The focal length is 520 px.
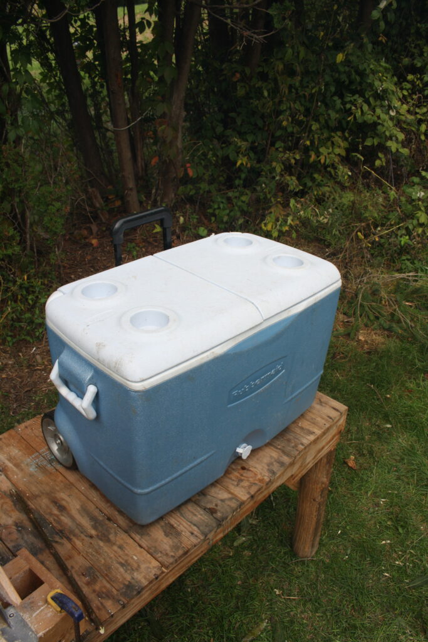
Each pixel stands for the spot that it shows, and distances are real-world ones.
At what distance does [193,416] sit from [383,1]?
3491 mm

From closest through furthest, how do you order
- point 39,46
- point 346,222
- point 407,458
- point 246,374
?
point 246,374
point 407,458
point 39,46
point 346,222

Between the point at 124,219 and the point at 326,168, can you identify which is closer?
the point at 124,219

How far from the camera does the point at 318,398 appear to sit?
68.7 inches

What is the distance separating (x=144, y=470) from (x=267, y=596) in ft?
3.46

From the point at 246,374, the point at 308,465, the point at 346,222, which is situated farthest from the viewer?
the point at 346,222

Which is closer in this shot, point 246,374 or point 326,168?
point 246,374

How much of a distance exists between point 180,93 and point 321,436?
2424 millimetres

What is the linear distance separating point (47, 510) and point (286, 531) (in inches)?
43.1

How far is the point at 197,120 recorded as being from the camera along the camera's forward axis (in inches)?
149

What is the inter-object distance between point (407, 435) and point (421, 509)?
40 centimetres

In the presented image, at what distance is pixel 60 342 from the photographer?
1.16m

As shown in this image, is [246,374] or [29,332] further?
[29,332]

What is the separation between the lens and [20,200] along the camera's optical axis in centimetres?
270

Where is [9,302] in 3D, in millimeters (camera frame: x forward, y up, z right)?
(2707, 96, -1067)

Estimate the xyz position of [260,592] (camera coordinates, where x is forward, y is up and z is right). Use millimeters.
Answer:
(1844, -964, 167)

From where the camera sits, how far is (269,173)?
367 centimetres

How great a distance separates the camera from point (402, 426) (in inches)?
98.0

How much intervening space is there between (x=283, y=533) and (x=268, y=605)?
0.98 ft

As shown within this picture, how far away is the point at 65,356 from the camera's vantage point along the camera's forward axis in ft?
3.71

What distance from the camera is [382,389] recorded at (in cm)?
266

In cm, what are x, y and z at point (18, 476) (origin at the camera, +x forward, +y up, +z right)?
(140, -42, -53)

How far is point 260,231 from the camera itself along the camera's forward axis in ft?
12.0
